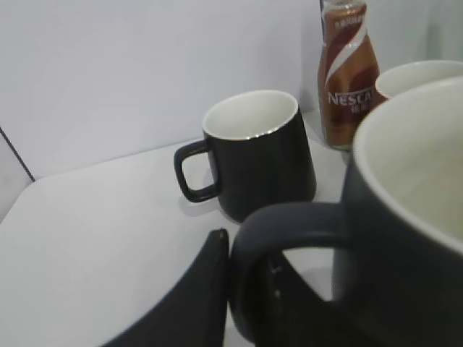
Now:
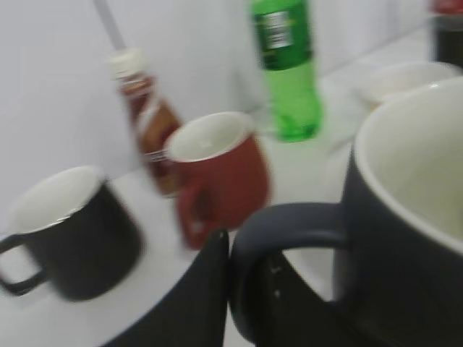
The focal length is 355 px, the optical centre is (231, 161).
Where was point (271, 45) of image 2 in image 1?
out of view
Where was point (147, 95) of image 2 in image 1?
[357, 25]
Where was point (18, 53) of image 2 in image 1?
out of view
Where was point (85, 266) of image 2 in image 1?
[262, 190]
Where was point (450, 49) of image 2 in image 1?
out of view
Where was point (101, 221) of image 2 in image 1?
[289, 149]
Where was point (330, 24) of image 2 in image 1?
out of view
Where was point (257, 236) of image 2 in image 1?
on the gripper
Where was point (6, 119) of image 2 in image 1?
[193, 35]
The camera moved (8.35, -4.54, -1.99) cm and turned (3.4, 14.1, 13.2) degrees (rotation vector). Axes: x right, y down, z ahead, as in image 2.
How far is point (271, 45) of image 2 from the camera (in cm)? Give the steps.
In image 1: out of view, so can't triangulate
Depth ≈ 35.6 cm
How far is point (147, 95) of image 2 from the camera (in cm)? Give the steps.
In image 1: (357, 25)
Lens distortion: small
Corrected for the turn = (357, 25) rotated by (-3.4, -14.1, -13.2) degrees = (235, 40)
Disparity in x = 235 − 147 = 88 px
Pixels from centre = 235 − 231 = 4 px
Depth = (focal length × move right − pixels from centre × move ahead) ÷ disparity = (355 × 8.35 − 4 × (-1.99)) ÷ 88 = (2964.25 − (-7.96)) ÷ 88 = 2972.21 ÷ 88 = 33.8 cm
